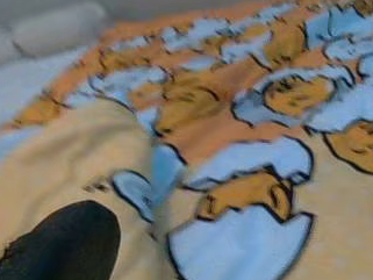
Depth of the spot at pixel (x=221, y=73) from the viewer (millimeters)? 778 mm
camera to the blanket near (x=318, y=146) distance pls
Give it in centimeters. 51.0 cm
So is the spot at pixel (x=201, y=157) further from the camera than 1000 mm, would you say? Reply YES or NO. NO
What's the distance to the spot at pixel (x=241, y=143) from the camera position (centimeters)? 57.1 cm
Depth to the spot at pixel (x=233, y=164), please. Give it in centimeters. 52.9 cm
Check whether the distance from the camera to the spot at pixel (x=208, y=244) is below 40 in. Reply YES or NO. YES
